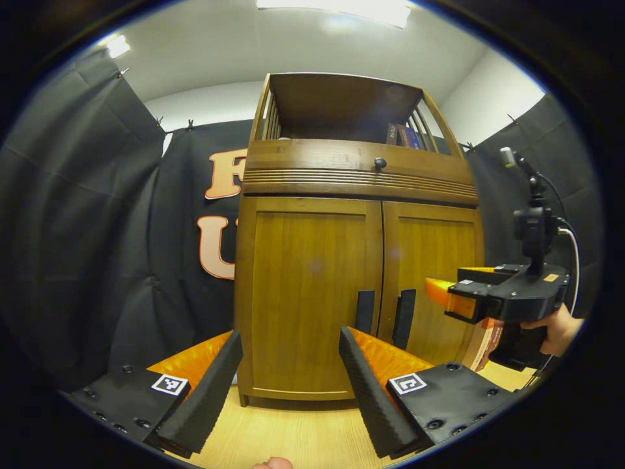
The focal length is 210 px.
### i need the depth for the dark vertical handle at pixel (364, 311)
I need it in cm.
about 34.6 centimetres

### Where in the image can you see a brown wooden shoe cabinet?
(359, 179)

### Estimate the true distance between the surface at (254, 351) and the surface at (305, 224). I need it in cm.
about 31.9 centimetres

